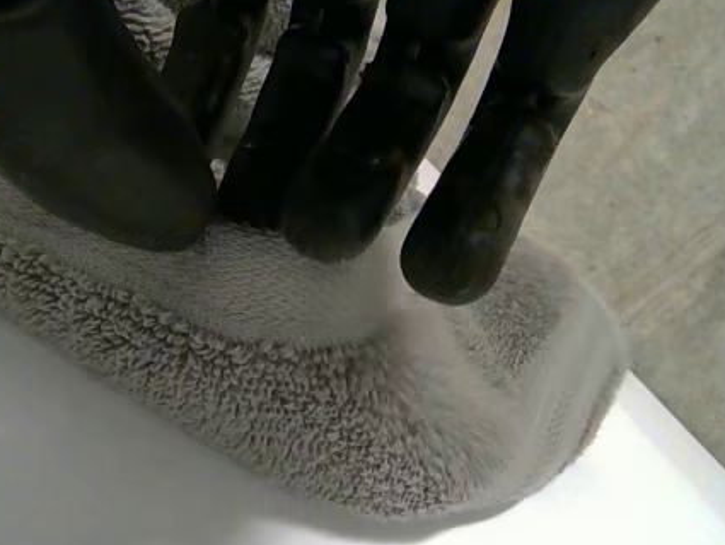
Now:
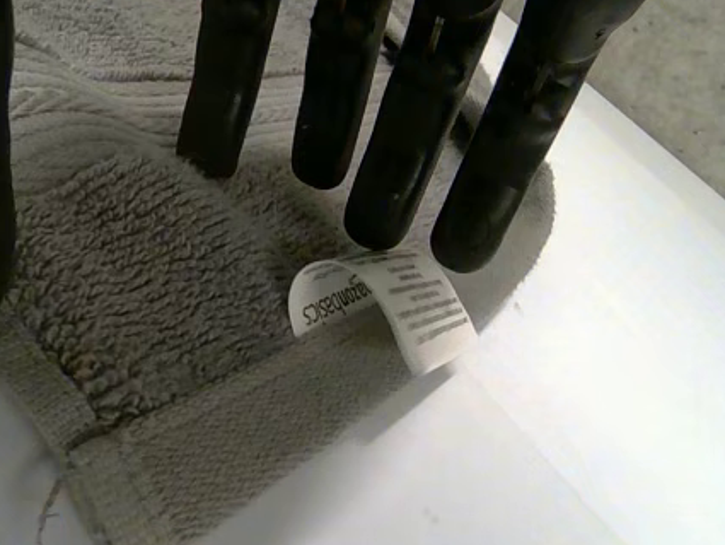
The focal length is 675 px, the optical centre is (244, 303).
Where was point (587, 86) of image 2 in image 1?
[697, 444]
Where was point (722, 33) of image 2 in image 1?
out of view
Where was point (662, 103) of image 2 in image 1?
out of view
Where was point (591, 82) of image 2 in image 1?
[699, 438]
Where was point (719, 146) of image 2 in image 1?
out of view
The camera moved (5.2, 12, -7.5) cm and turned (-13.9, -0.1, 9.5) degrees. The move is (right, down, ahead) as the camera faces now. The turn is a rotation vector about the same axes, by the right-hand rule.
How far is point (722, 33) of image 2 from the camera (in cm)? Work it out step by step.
Same point in image 1: out of view, so can't triangulate
Estimated depth ≈ 55.0 cm
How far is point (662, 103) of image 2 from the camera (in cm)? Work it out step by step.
Same point in image 1: out of view, so can't triangulate
Estimated depth ≈ 58.6 cm
